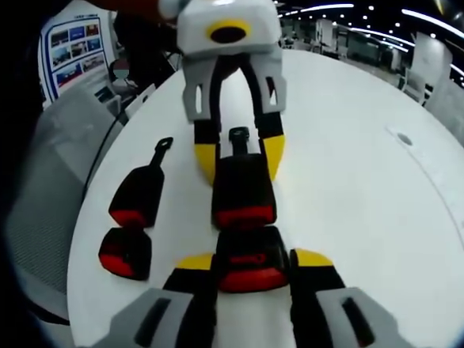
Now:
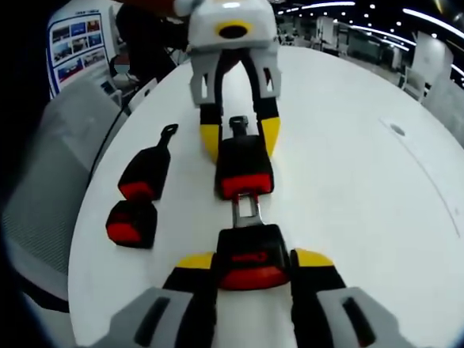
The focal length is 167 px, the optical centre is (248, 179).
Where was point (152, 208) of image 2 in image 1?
[145, 238]
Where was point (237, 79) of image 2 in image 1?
[238, 87]
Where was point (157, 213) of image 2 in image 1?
[151, 242]
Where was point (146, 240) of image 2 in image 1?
[141, 272]
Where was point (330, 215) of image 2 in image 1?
[339, 245]
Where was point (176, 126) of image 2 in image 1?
[171, 139]
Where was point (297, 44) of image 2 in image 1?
[297, 47]
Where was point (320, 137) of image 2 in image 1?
[327, 152]
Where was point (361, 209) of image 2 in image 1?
[371, 236]
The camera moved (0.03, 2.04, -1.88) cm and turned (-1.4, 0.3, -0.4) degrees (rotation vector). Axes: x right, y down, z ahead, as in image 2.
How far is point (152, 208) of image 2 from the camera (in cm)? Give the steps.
Match in image 1: (145, 238)
Lens distortion: too large to triangulate
Depth by eye ≈ 14.2 cm
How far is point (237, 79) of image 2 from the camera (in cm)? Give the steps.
Match in image 1: (238, 87)
Lens distortion: too large to triangulate
Depth by eye ≈ 40.8 cm
